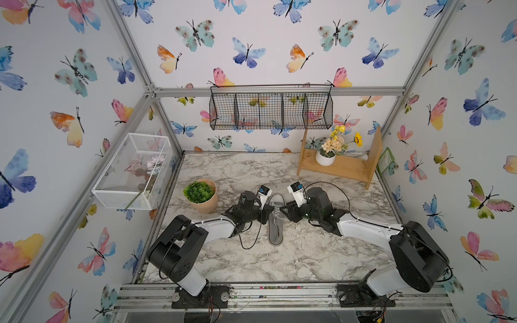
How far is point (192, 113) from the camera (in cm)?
106.4
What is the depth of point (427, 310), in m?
0.73
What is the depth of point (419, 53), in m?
0.85
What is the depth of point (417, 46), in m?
0.82
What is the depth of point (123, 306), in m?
0.74
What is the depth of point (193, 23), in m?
0.77
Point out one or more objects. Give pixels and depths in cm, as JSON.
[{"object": "grey canvas sneaker", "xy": [275, 224], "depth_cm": 89.2}, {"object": "aluminium front rail", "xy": [128, 298], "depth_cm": 76.3}, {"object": "wooden shelf rack", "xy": [362, 167], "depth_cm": 106.5}, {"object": "flowers in white pot", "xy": [335, 145], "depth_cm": 92.4}, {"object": "green plant in terracotta pot", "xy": [202, 193], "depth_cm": 90.5}]
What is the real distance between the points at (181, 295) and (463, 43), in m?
1.33
